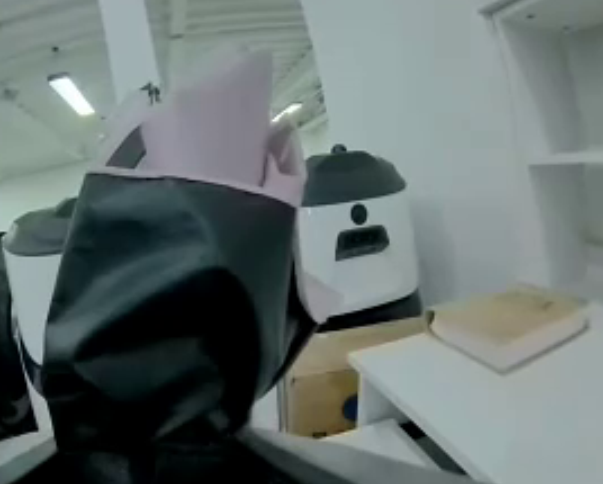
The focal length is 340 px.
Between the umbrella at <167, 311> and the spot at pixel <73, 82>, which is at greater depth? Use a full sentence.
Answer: As for the umbrella at <167, 311> and the spot at pixel <73, 82>, the farther away is the spot at pixel <73, 82>.
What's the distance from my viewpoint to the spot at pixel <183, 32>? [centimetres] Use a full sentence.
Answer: The camera is separated from the spot at pixel <183, 32> by 260.4cm.
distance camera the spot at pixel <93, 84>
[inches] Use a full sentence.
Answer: From the lens, the spot at pixel <93, 84> is about 114.5in away.
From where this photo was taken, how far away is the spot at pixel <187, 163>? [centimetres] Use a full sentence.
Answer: The depth of the spot at pixel <187, 163> is 8.6cm.
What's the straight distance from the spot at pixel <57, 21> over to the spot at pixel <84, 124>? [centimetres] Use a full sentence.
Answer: The 3D distance between the spot at pixel <57, 21> and the spot at pixel <84, 124> comes to 188.2cm.
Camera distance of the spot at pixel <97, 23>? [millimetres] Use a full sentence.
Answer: The range from the camera to the spot at pixel <97, 23> is 2060mm.
